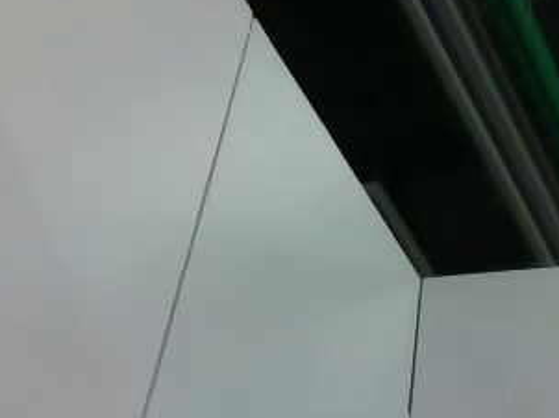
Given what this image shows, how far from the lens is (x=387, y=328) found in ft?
3.568

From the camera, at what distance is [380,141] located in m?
2.443

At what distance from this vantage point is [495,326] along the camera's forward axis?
1134 mm

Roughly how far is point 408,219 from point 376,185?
0.149 meters

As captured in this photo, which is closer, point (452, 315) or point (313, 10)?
point (452, 315)

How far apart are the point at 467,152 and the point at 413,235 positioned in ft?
1.041

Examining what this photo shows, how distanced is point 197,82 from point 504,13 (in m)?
1.567

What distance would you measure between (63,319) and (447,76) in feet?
5.706

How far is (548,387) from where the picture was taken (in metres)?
1.061

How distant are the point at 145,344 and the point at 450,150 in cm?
182.1

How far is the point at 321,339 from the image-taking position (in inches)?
37.24

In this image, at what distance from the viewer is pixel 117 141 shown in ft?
2.329

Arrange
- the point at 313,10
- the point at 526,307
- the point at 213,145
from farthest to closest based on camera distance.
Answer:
1. the point at 313,10
2. the point at 526,307
3. the point at 213,145

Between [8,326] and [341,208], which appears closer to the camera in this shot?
[8,326]

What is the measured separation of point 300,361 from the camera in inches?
35.51

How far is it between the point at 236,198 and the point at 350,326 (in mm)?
220

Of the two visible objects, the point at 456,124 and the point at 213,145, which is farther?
the point at 456,124

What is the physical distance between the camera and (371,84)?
7.573 ft

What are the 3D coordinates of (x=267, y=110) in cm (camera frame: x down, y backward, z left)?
(-8.1, -92.5, 1.0)

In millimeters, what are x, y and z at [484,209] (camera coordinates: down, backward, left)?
(2, -2615, -475)

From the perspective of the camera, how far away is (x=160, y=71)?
0.771 metres

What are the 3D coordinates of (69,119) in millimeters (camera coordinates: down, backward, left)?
(-53, -668, 123)

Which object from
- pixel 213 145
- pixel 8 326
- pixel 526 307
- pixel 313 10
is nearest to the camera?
pixel 8 326
